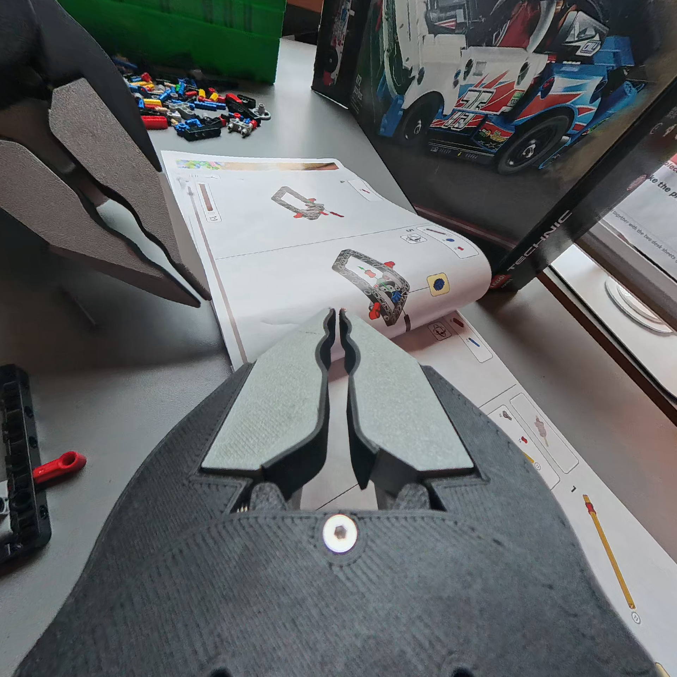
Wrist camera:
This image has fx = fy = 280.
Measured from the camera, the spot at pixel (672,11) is 0.140 meters away.
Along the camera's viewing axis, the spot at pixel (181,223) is 0.146 meters out.
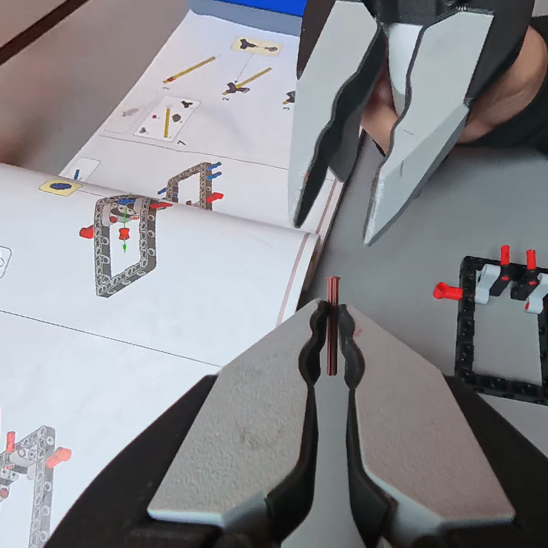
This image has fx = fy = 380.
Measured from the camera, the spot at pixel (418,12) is 0.184 meters away.
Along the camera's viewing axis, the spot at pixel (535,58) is 0.201 meters out.
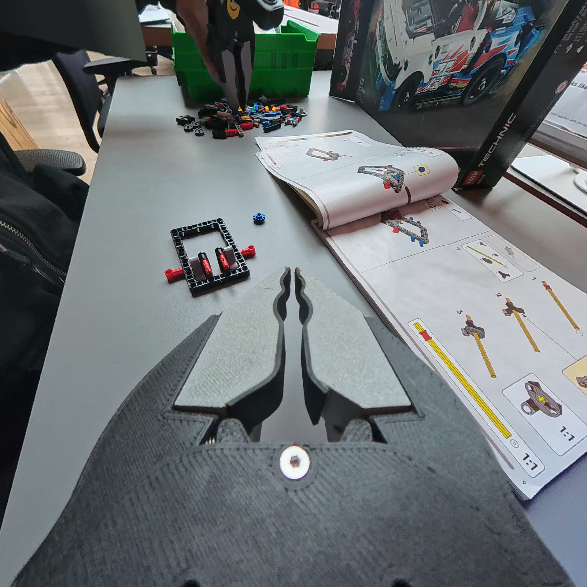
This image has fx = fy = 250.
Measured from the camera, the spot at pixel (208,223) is 0.269 meters away.
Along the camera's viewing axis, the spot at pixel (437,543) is 0.040 meters out.
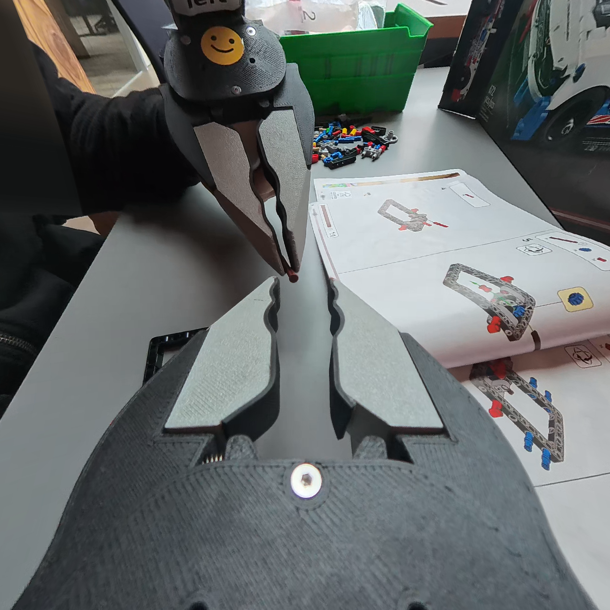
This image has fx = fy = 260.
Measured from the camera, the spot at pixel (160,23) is 0.922 meters away.
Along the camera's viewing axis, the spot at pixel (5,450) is 0.164 meters out.
